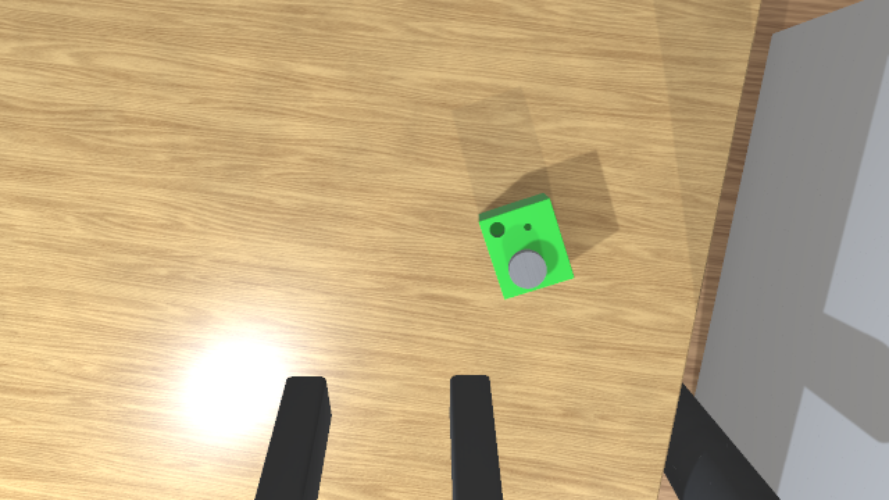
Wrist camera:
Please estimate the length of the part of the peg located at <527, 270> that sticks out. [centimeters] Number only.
1.2
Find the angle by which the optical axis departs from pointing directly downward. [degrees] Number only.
11
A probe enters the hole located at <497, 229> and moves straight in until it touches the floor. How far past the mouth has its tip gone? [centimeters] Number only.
1.6
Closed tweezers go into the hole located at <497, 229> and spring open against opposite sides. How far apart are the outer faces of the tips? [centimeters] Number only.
1.3
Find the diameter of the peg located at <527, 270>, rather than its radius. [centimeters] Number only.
3.1
